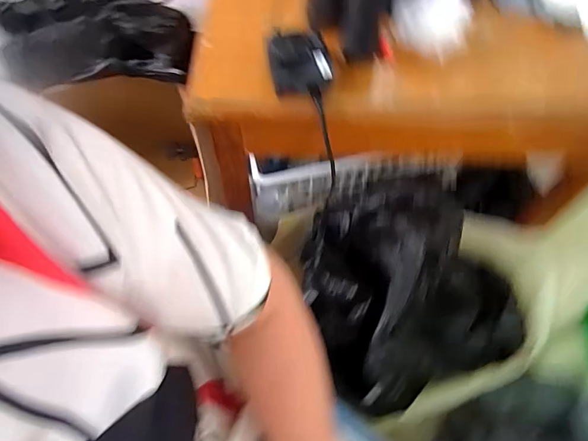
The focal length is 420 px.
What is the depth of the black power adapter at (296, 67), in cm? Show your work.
Opposite edges: (268, 63), (331, 63)
Actual size ≈ 7.4 cm
Size in the image = 331 - 268 = 63 px
Distance from the camera = focal length × actual size / size in the image = 420 × 7.4 / 63 = 49.3 cm
